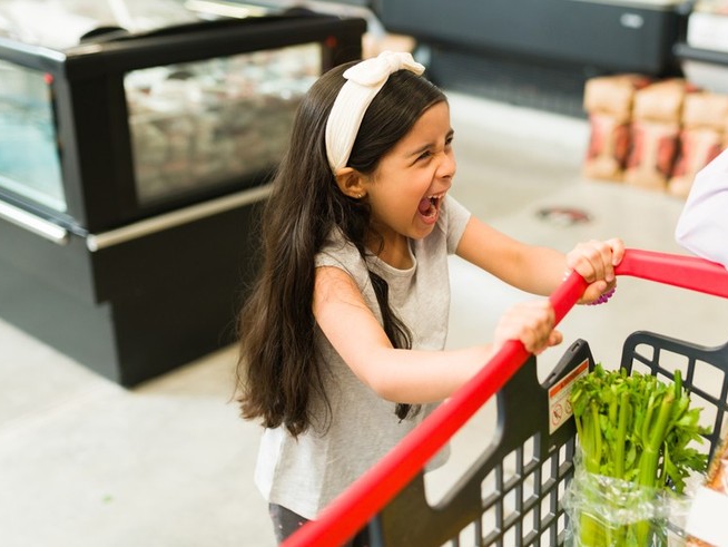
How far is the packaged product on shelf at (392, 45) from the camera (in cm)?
556.6
